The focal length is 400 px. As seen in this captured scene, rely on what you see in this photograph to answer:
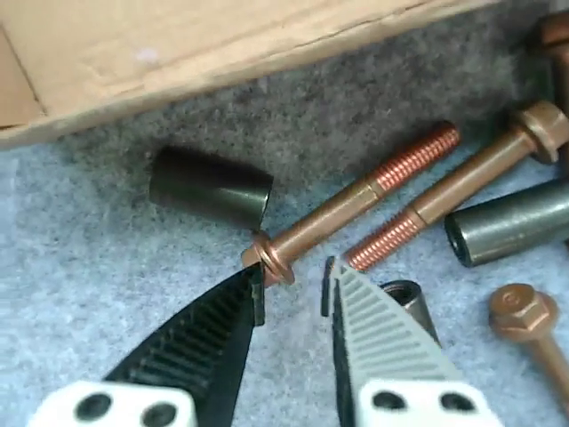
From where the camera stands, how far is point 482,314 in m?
0.137

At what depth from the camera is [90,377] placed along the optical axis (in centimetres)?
14.9

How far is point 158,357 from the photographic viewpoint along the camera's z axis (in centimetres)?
8.7

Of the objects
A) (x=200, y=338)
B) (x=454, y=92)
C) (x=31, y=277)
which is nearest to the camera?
(x=200, y=338)

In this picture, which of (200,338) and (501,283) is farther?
(501,283)

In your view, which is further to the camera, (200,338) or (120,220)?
(120,220)

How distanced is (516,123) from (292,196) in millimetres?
64

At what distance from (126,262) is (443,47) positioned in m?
0.118

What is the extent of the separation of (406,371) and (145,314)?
9.3 cm

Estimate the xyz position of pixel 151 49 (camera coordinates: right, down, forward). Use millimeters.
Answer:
(-37, -46, 113)

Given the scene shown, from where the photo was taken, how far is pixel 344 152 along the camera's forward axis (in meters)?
0.122

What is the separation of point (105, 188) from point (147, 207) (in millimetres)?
14

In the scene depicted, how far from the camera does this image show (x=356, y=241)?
0.428ft

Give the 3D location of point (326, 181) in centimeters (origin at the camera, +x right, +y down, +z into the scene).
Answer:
(1.3, -1.0, 12.5)

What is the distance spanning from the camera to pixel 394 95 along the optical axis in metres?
0.117

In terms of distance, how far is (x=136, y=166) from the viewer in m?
0.125

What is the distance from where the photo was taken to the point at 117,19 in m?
0.111

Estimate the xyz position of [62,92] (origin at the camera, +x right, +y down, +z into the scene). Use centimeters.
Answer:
(-6.4, -3.5, 11.7)

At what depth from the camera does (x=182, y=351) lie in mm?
90

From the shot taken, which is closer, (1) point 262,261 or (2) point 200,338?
(2) point 200,338

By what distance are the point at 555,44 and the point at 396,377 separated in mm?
86

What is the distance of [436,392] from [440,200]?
0.052 meters

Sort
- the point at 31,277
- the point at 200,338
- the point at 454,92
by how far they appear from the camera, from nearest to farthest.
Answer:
the point at 200,338 < the point at 454,92 < the point at 31,277
